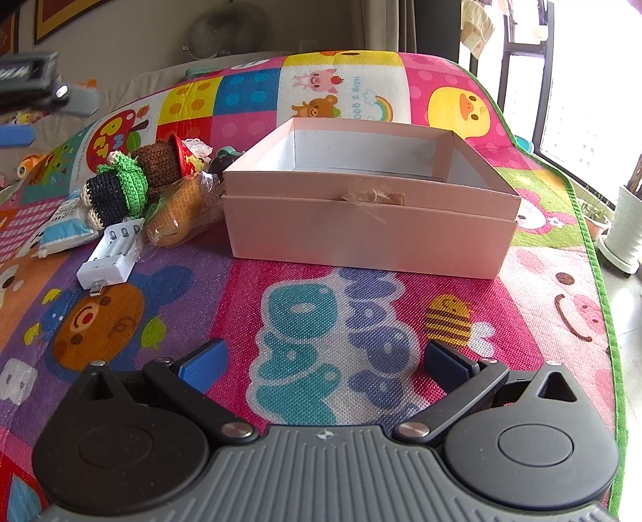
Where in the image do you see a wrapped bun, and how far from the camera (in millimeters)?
(177, 217), 207 millimeters

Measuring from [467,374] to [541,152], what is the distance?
269.6 cm

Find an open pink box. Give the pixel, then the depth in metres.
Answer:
[369, 233], 0.186 metres

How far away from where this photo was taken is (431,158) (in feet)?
1.06

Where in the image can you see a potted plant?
(626, 229)

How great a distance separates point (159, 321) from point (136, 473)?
15.0 centimetres

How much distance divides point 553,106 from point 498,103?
2.758 ft

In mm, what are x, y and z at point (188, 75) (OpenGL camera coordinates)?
(-464, 659, -771)

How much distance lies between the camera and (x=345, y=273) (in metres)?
0.20

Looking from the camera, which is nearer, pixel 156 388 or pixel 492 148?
pixel 156 388

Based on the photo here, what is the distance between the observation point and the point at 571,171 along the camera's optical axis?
1.56 metres

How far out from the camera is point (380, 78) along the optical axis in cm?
38.5

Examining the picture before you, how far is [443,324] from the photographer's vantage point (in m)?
0.17

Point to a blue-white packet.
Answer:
[60,229]

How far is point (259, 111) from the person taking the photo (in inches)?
15.05

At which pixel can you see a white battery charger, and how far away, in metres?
(112, 257), 0.187 metres

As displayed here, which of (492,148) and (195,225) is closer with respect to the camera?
(195,225)

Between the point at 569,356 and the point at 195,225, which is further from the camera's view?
the point at 195,225

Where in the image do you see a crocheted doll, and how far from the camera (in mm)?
(133, 181), 226 mm

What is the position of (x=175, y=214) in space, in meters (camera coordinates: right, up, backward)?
(-0.117, 0.044, -0.208)

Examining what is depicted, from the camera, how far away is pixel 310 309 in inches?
6.99

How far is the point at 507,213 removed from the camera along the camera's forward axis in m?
0.16
